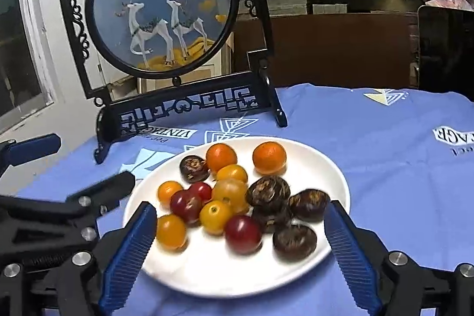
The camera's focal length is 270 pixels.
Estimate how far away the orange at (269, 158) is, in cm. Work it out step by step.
Actual size ≈ 4.4 cm
Opposite edges: (252, 158), (286, 158)
Apparent size = 286 − 252 = 34 px
Depth = focal length × actual size / apparent size = 270 × 4.4 / 34 = 34.9 cm
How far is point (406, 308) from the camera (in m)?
0.050
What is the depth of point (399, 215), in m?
0.250
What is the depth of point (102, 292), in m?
0.061
